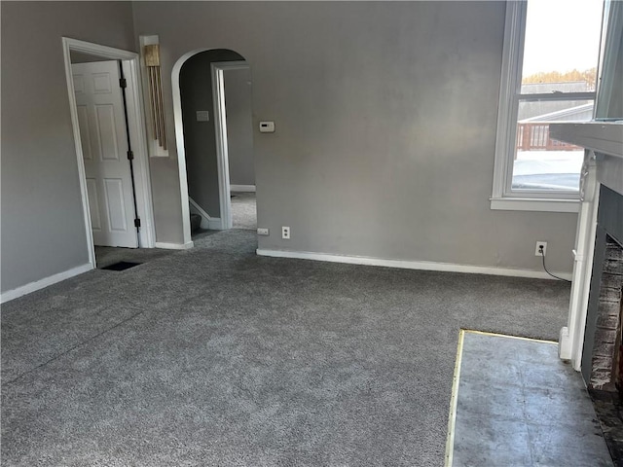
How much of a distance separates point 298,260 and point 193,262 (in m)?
1.01

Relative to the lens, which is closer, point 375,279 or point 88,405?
point 88,405

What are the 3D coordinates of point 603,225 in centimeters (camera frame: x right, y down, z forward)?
(130, -4, 201)

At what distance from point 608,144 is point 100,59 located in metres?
4.96

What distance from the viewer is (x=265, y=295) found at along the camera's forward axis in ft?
11.3

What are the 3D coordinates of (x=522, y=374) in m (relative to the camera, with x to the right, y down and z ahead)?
(1.07, 0.72, 2.28)

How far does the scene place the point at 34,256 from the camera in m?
3.60

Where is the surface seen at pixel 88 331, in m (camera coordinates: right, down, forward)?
(-1.42, 0.62, 2.85)

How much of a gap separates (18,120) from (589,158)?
379cm

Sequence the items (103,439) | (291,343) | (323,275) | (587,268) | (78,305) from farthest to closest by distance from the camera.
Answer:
1. (323,275)
2. (78,305)
3. (291,343)
4. (587,268)
5. (103,439)

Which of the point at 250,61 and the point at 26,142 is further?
the point at 250,61

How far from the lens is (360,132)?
3.95 metres

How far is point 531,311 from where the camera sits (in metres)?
3.07

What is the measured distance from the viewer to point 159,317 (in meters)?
3.04

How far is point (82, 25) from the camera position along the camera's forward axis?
3.92 meters

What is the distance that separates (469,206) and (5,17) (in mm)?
3838

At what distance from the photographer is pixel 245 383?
7.35ft

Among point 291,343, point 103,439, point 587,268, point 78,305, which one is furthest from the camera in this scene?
point 78,305

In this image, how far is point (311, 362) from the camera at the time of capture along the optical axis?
244 centimetres

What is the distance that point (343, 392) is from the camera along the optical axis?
84.9 inches

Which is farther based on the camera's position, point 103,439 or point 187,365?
point 187,365

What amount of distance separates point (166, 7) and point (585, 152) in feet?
12.7

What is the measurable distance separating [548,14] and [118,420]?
3.87 meters
